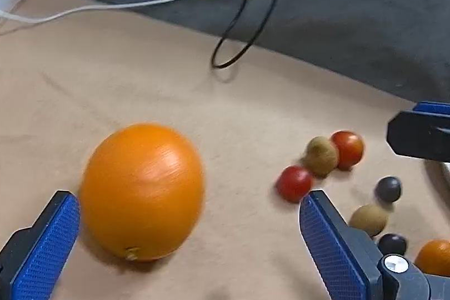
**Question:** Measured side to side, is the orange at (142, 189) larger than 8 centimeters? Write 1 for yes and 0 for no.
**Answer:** 0

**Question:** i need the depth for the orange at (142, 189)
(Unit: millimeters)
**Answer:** The distance between the lens and the orange at (142, 189) is 147 millimeters.

